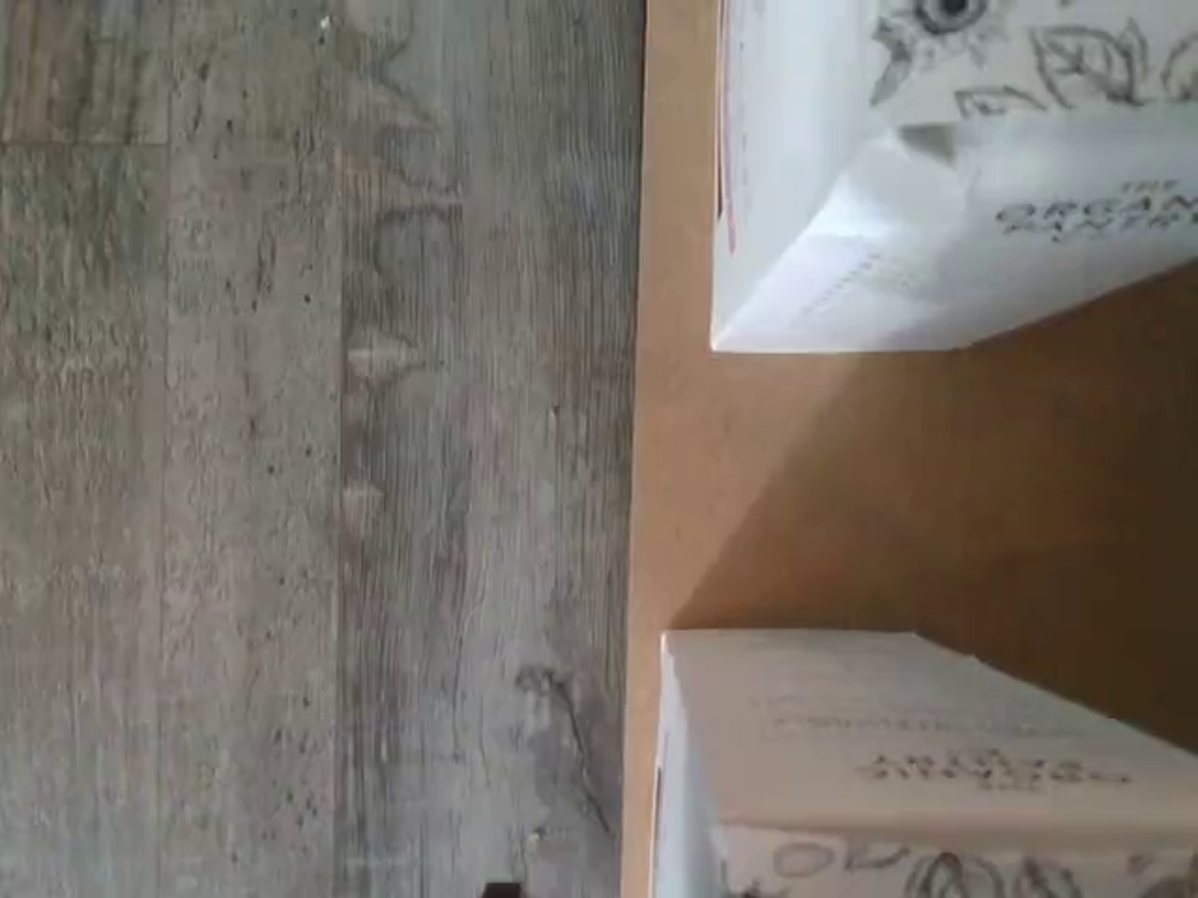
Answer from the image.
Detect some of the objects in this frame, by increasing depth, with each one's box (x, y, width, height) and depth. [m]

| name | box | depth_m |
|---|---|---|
| white printed box | [711, 0, 487, 352] | 0.122 |
| white printed box | [650, 630, 548, 268] | 0.137 |
| brown cardboard box | [623, 0, 575, 898] | 0.290 |

